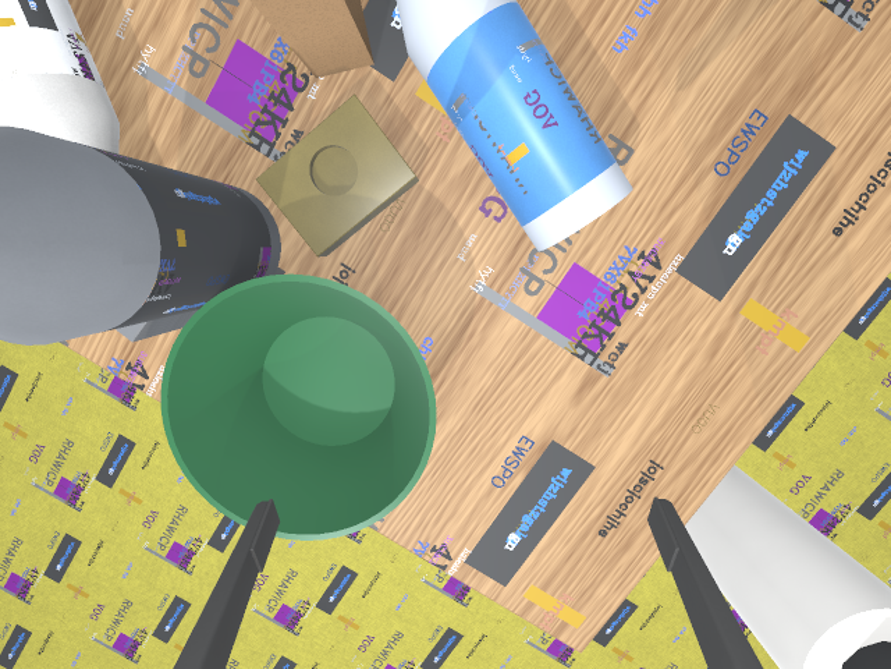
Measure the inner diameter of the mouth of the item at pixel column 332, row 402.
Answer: approximately 124 mm
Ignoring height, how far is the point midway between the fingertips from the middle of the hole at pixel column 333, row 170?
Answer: approximately 124 mm
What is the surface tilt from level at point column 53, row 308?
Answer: approximately 63°
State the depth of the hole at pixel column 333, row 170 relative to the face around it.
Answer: approximately 5 mm
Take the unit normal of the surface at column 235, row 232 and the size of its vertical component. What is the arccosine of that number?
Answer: approximately 90°
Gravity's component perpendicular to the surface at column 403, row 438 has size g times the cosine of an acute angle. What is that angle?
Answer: approximately 66°
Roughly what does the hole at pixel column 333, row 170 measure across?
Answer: approximately 25 mm
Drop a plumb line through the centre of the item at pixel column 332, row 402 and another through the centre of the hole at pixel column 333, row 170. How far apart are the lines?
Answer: approximately 116 mm
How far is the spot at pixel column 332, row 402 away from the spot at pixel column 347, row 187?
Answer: approximately 120 mm
